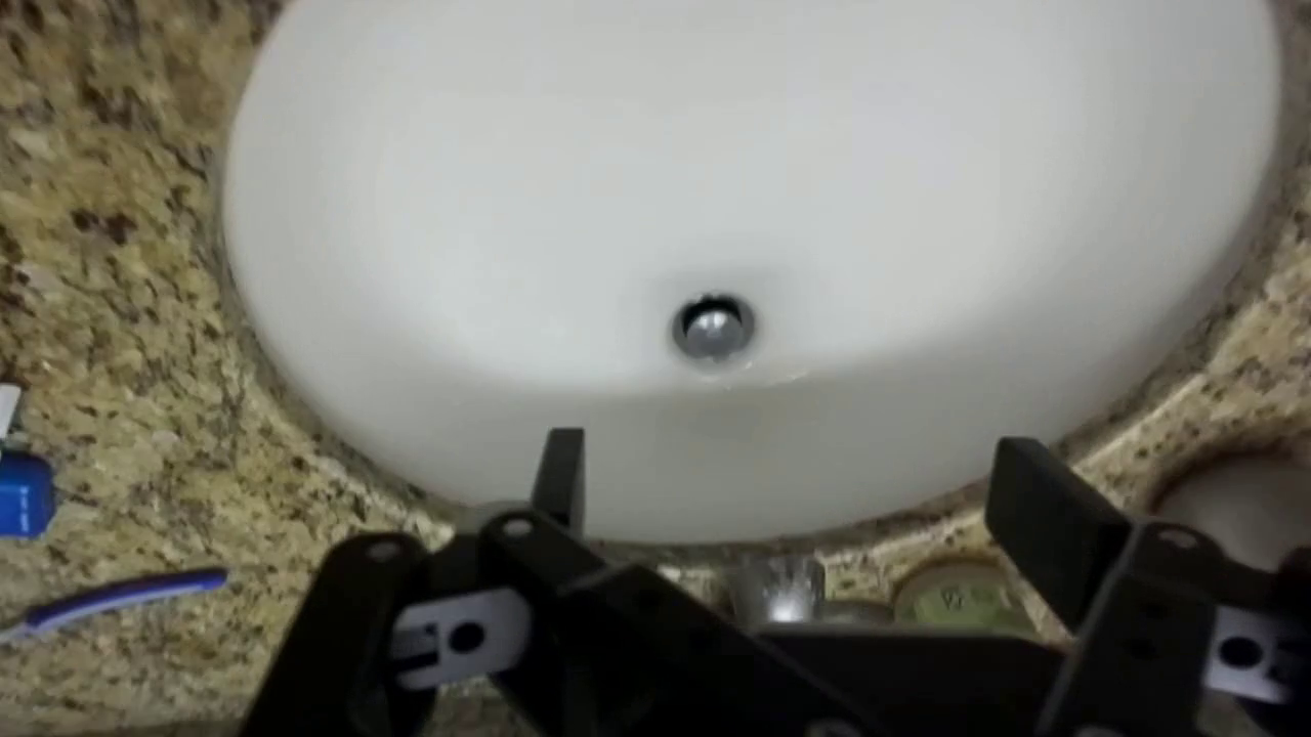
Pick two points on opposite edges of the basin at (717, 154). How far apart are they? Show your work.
Actual span ≈ 41.0 cm
Edge pixels: (233, 271), (1231, 271)
Apparent span = 1231 − 233 = 998 px
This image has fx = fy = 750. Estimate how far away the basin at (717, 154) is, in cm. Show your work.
Depth = focal length × actual span / apparent span = 750 × 41.0 / 998 = 30.8 cm
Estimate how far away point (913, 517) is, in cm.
40.5
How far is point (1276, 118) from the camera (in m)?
0.277
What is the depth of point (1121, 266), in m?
0.324
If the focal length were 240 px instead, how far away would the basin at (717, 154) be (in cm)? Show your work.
Depth = focal length × actual span / apparent span = 240 × 41.0 / 998 = 9.9 cm
